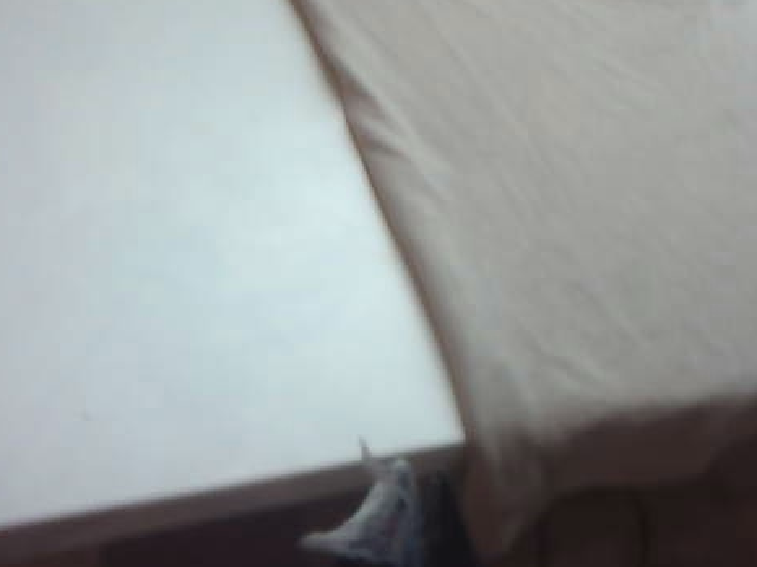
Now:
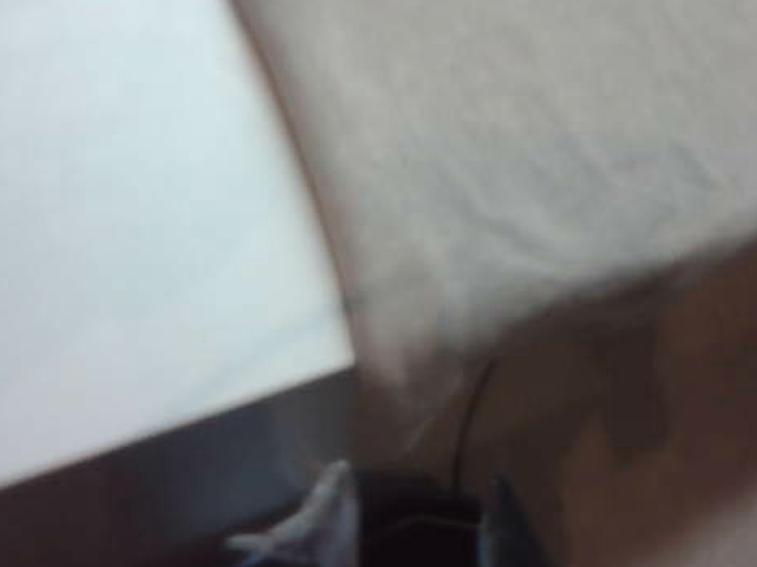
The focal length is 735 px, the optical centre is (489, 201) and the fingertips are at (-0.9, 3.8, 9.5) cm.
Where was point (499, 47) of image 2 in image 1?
[551, 256]
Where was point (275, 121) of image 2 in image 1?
[413, 285]
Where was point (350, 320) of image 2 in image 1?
[462, 410]
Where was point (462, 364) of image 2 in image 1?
[540, 458]
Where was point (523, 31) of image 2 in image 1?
[567, 248]
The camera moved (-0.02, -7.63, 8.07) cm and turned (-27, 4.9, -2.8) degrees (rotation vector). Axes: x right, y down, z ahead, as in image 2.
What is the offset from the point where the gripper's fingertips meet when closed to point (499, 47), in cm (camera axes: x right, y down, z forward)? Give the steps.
Same point in image 1: (551, 256)
Lens distortion: small
Without the rotation = (551, 256) rotated by (27, -4.9, 2.8) degrees = (495, -105)
Shift in y = -105 - 47 = -152 px
Pixels from centre = -105 - 201 = -306 px
Depth = (focal length * move down - pixels from centre * move ahead) / shift = (735 * (-7.63) - (-306) * 8.07) / (-152) = (-5608.05 - (-2469.42)) / (-152) = -3138.63 / (-152) = 20.6 cm
Right of the camera = (x - centre x) * depth / focal length = (499 - 489) * 20.6 / 735 = 0.3 cm
Down from the camera = (y - centre y) * depth / focal length = (47 - 201) * 20.6 / 735 = -4.3 cm
From the fingertips = (right, down, depth) - fingertips = (0.3, -4.3, 20.6) - (-0.9, 3.8, 9.5) = (1.2, -8.1, 11.1) cm
Between the fingers? no
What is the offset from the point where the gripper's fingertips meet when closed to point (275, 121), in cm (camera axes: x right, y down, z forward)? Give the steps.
Same point in image 1: (413, 285)
Lens distortion: small
Without the rotation = (413, 285) rotated by (27, -4.9, 2.8) degrees = (345, -81)
Shift in y = -81 - 121 = -202 px
Pixels from centre = -81 - 201 = -282 px
Depth = (focal length * move down - pixels from centre * move ahead) / shift = (735 * (-7.63) - (-282) * 8.07) / (-202) = (-5608.05 - (-2275.74)) / (-202) = -3332.31 / (-202) = 16.5 cm
Right of the camera = (x - centre x) * depth / focal length = (275 - 489) * 16.5 / 735 = -4.8 cm
Down from the camera = (y - centre y) * depth / focal length = (121 - 201) * 16.5 / 735 = -1.8 cm
From the fingertips = (right, down, depth) - fingertips = (-4.8, -1.8, 16.5) - (-0.9, 3.8, 9.5) = (-3.9, -5.6, 7.0) cm
Between the fingers? no
